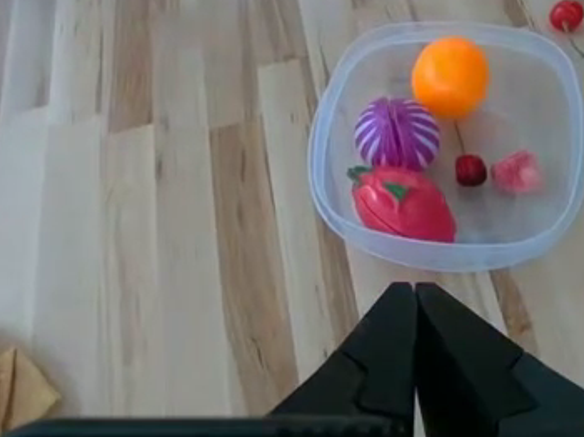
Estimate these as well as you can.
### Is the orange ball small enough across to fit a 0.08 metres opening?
yes

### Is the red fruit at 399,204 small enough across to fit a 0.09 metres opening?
yes

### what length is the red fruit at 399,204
0.061 metres

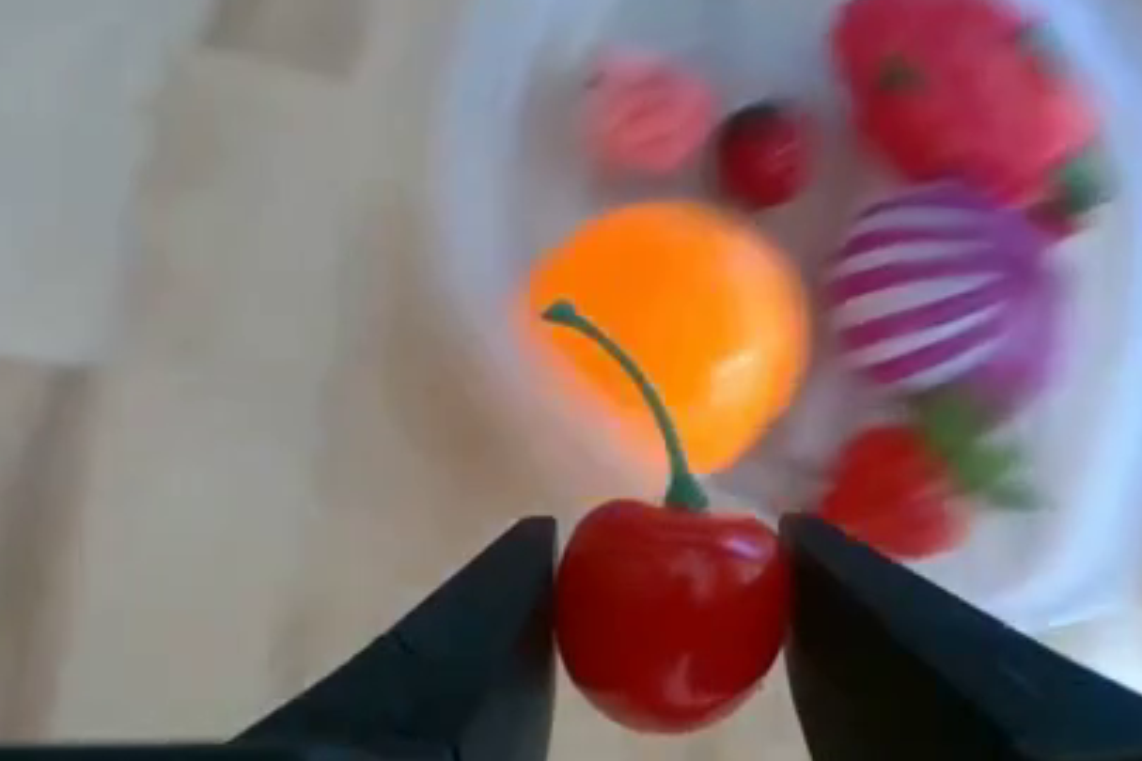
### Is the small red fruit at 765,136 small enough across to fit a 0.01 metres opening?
no

